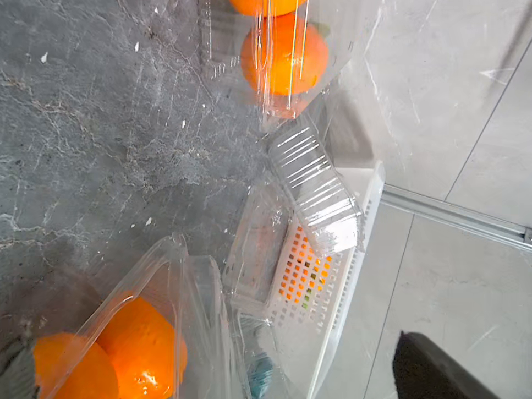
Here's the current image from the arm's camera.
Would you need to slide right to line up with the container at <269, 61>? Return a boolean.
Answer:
true
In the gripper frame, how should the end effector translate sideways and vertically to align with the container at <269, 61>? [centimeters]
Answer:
Move the gripper 3.4 centimeters right and 2.7 centimeters up.
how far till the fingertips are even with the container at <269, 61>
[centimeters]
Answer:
18.2 centimeters ahead.
